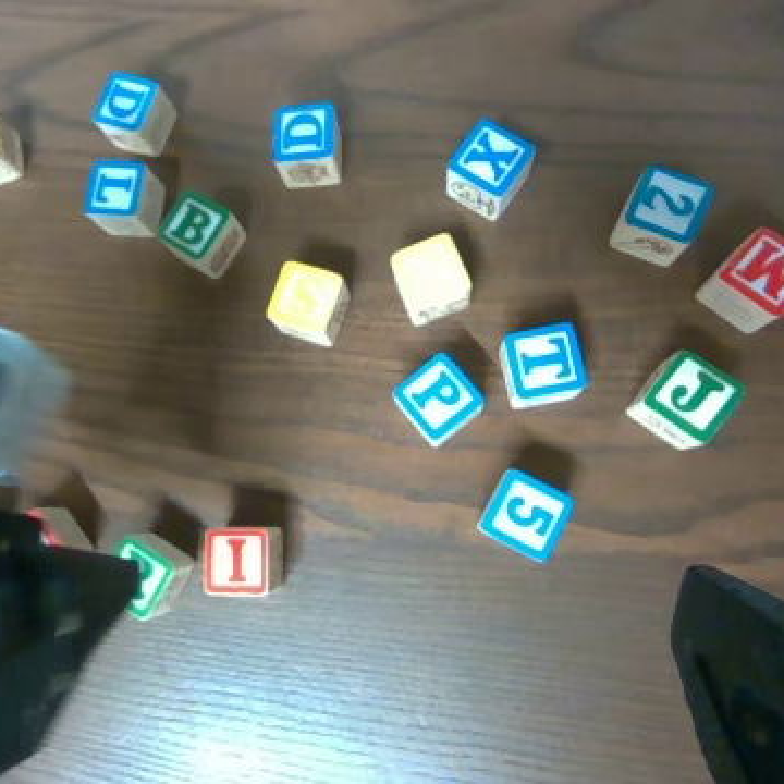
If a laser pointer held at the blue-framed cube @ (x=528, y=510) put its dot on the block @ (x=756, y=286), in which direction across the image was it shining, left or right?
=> right
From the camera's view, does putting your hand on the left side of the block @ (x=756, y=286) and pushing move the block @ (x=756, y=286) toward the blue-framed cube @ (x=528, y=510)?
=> no
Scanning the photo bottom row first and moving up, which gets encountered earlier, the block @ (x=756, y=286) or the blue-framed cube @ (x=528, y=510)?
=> the blue-framed cube
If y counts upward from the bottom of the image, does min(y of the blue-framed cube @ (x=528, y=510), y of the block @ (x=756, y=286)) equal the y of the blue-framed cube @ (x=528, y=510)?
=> yes
